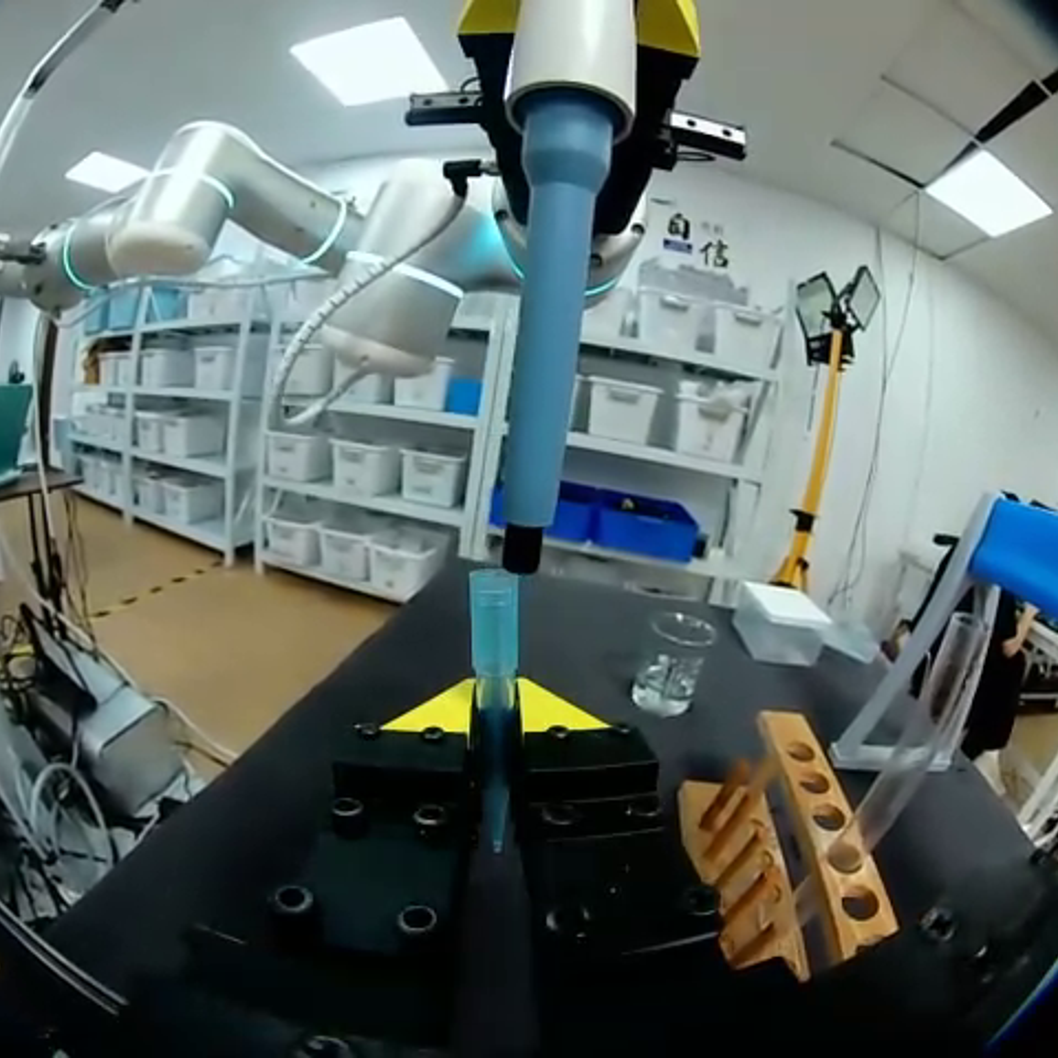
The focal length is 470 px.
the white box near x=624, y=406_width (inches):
10.1
